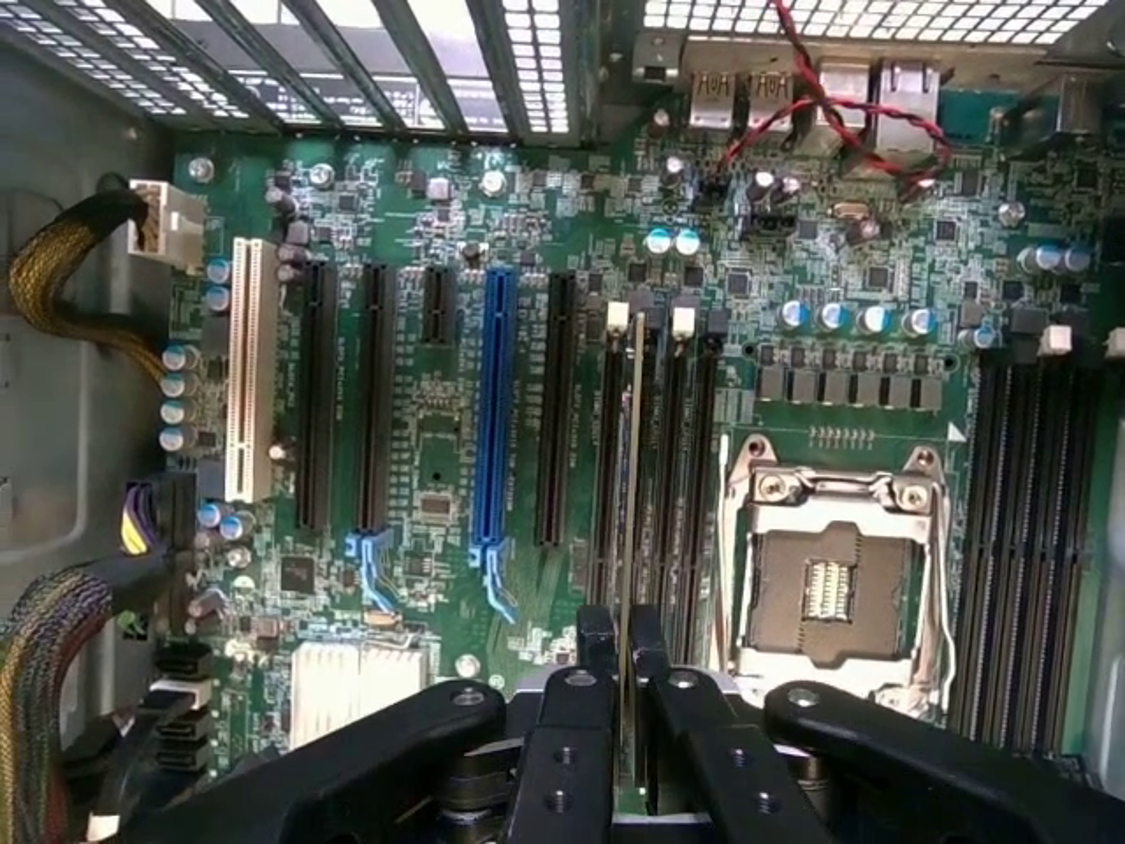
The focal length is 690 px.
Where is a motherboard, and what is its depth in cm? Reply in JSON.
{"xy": [489, 391], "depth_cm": 22.6}
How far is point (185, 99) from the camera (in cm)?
20.6
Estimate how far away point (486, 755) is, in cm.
9.7
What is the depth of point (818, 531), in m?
0.229
